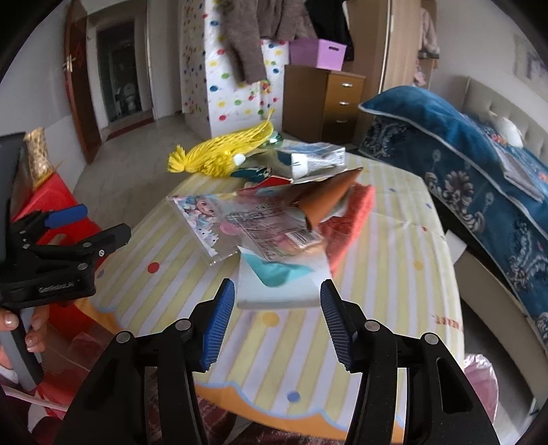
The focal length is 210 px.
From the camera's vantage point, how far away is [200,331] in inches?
2.83

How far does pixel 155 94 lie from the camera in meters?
1.99

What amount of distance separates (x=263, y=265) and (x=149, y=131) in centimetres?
249.3

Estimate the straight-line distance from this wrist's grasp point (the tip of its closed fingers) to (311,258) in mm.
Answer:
60

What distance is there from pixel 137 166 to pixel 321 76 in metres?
1.42

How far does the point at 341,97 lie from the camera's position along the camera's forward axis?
3.834 ft

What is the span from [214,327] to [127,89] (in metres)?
5.21

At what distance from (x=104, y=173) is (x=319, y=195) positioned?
1837 millimetres

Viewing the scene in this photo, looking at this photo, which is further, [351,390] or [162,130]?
[162,130]

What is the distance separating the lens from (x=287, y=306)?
153mm

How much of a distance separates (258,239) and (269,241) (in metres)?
0.01

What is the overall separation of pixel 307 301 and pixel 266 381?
0.07 meters

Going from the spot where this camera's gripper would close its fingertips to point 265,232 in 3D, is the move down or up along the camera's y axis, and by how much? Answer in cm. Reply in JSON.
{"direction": "up", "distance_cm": 3.7}

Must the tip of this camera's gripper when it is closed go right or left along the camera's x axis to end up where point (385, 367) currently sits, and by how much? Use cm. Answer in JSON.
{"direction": "right", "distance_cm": 3.1}

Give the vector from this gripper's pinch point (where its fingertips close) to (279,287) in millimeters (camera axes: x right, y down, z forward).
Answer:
(1, 5, 29)

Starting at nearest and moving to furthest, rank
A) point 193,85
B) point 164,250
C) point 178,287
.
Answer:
point 178,287, point 164,250, point 193,85

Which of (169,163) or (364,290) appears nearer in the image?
(364,290)

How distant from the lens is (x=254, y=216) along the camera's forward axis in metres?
0.21

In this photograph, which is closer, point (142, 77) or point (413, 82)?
point (413, 82)

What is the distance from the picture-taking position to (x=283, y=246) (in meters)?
0.18

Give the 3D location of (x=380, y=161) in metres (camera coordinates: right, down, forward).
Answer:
(0.312, -0.214, 0.556)

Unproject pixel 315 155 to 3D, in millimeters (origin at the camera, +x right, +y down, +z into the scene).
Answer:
(60, -120, 309)

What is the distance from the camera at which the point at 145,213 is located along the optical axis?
908 millimetres

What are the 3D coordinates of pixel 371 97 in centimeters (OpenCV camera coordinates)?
(68.1, -97.6, 118.6)

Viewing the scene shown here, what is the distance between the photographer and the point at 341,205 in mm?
223

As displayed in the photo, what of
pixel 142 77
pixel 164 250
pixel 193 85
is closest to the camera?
pixel 164 250

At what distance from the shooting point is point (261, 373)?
0.460ft
